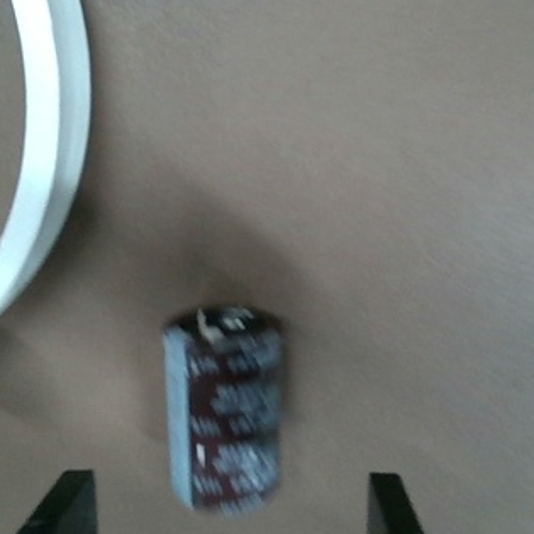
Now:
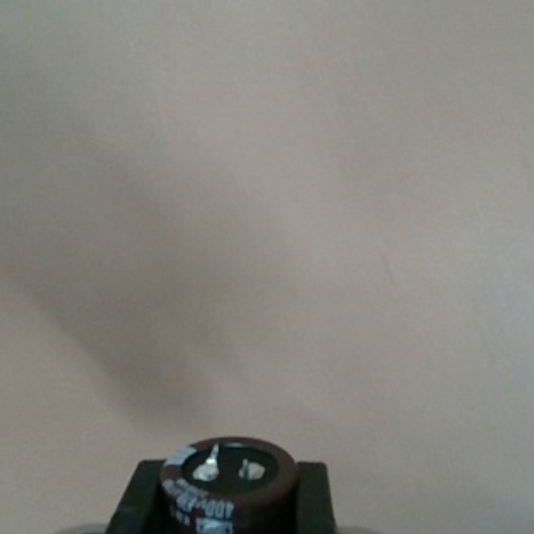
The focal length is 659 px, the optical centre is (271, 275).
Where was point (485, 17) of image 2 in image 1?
out of view
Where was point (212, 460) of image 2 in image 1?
moved
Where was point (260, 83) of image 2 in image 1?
[445, 396]
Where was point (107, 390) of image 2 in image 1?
out of view
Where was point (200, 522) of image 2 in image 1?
moved
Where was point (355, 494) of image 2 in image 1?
out of view
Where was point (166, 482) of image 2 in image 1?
on the gripper
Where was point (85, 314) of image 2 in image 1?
out of view
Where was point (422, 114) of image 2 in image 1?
out of view
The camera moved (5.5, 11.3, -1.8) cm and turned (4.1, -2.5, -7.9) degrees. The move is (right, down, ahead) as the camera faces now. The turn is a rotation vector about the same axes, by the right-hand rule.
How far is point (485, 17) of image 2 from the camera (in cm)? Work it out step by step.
In image 1: out of view, so can't triangulate
Estimated depth: about 19.2 cm
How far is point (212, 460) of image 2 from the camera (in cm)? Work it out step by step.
In image 1: it moved, so can't triangulate
Estimated depth: about 14.9 cm
